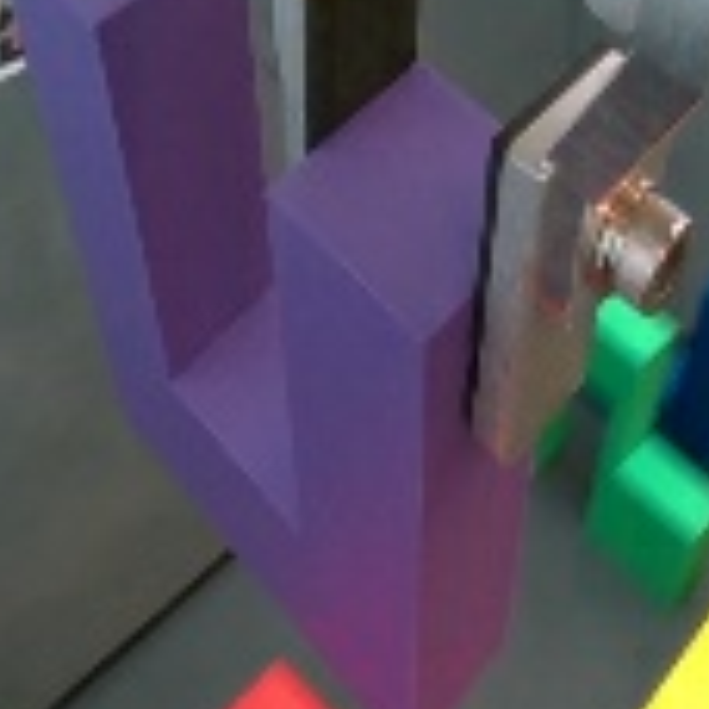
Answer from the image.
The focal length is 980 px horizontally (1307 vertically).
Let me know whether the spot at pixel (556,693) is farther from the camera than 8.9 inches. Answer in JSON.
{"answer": true}
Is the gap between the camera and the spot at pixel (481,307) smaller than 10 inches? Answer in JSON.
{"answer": true}
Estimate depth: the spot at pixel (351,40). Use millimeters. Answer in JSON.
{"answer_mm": 141}
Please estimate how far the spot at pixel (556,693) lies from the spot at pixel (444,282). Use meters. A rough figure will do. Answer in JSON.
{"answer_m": 0.38}
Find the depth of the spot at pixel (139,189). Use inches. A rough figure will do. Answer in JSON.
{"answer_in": 7}
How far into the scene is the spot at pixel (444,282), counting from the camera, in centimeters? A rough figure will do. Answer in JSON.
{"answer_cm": 13}
